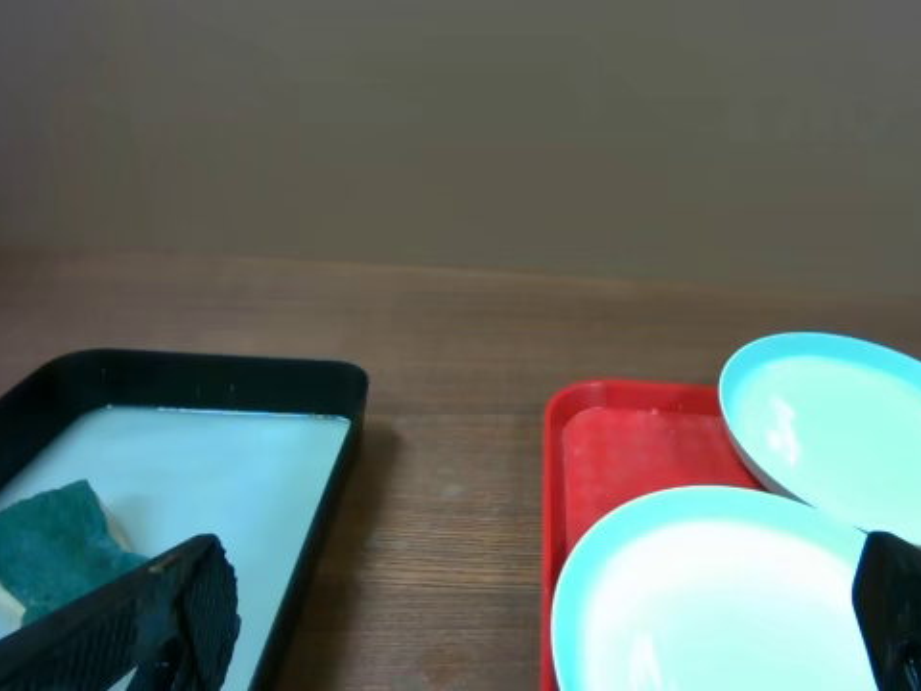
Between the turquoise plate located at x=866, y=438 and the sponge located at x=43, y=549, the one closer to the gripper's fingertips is the sponge.
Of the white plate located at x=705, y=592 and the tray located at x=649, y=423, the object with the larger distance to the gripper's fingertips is the tray.
